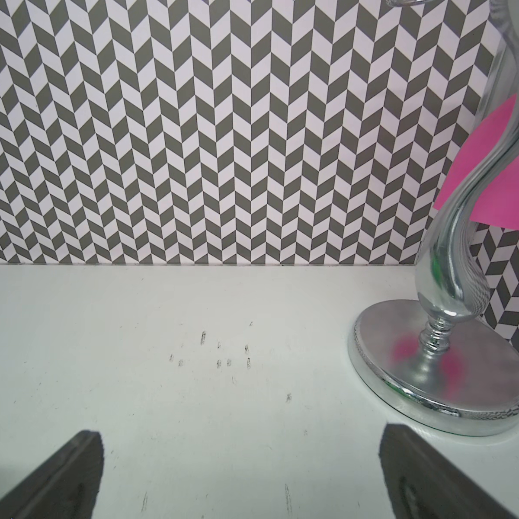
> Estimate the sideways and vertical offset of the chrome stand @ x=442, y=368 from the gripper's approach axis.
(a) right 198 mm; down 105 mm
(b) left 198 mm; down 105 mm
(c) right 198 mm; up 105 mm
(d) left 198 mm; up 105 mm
a
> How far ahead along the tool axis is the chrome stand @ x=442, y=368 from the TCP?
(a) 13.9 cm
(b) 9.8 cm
a
